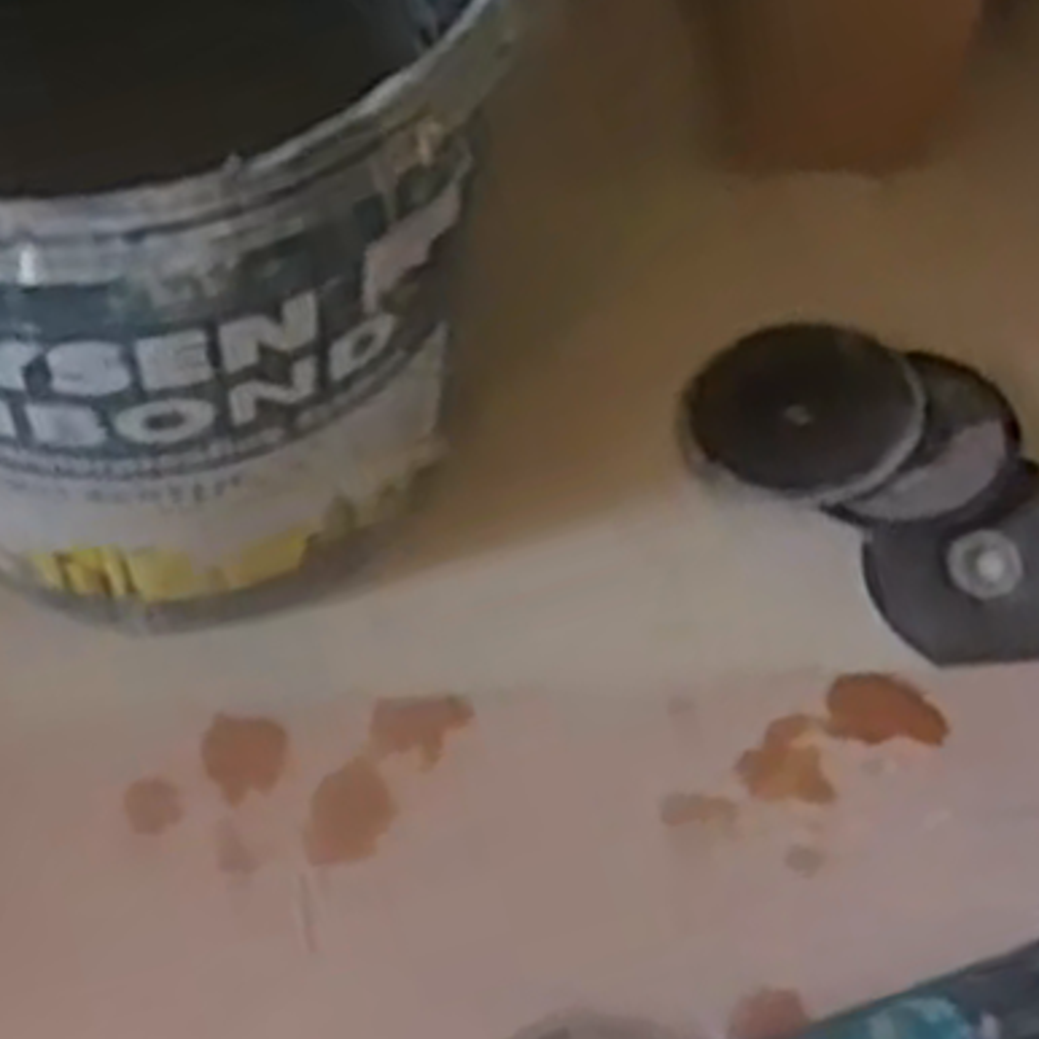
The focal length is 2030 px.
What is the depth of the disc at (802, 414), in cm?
90.8
